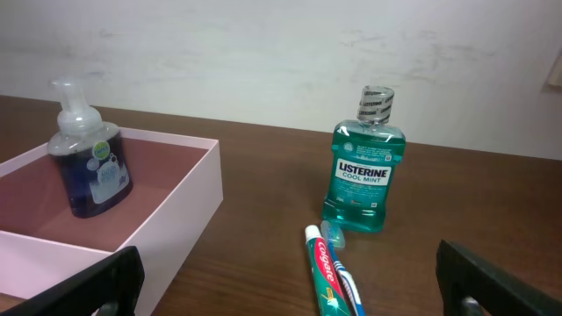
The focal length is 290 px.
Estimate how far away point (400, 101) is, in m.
0.57
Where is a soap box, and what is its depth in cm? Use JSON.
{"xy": [54, 242], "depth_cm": 20.3}
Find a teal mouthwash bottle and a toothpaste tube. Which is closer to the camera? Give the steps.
Teal mouthwash bottle: at (370, 141), depth ≈ 29.7 cm
Toothpaste tube: at (325, 283), depth ≈ 26.7 cm
Comparison: 26.7 < 29.7
Answer: toothpaste tube
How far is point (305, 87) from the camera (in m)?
0.59
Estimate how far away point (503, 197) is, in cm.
43.9
